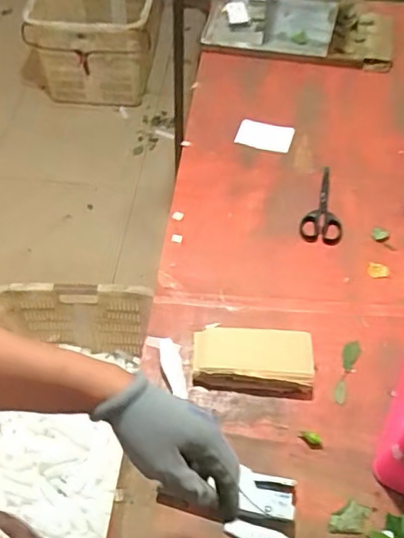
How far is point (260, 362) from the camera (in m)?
0.710
